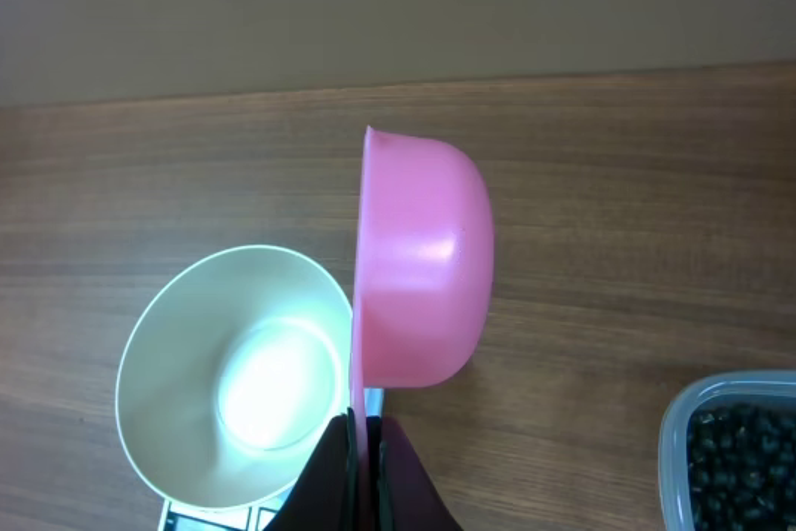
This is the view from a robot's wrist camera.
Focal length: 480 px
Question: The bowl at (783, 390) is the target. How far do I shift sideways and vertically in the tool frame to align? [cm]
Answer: 22.0 cm right, 9.4 cm down

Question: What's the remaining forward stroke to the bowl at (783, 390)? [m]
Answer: 0.130 m

